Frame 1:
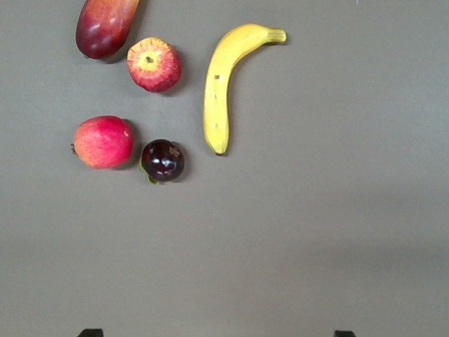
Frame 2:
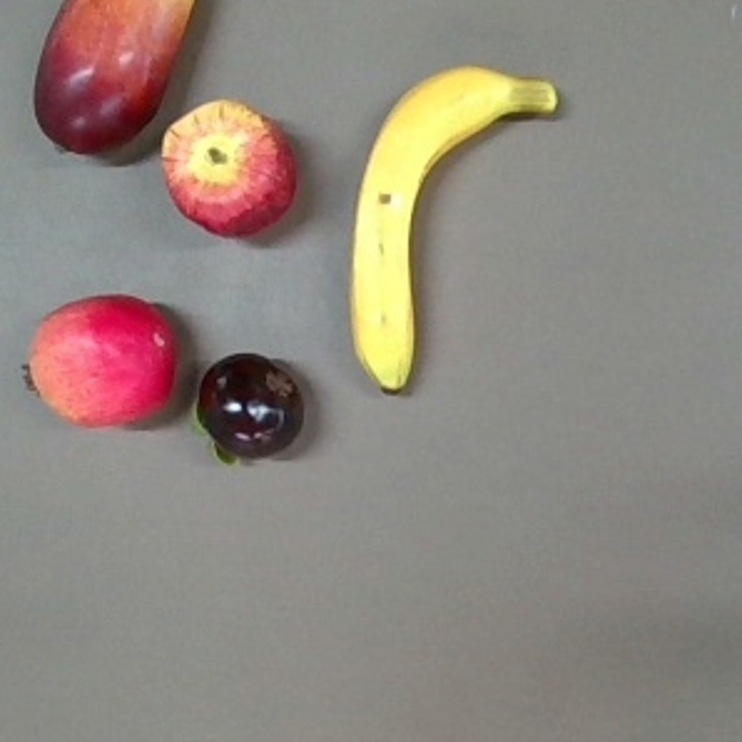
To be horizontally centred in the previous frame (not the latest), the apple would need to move right.
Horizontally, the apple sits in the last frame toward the left.
